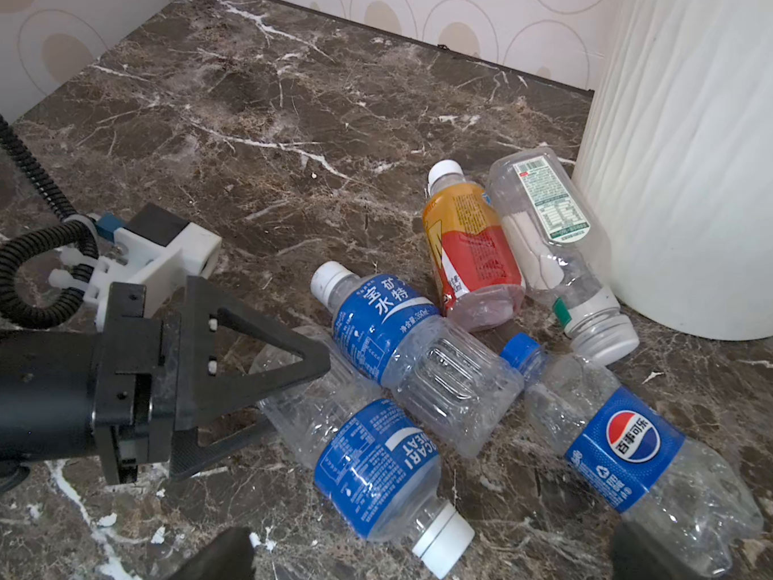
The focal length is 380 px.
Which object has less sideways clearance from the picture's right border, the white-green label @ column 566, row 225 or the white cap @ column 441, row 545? the white-green label
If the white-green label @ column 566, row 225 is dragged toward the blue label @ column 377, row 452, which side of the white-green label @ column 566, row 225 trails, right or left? right
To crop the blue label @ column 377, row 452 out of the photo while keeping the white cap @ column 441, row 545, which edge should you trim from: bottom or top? top
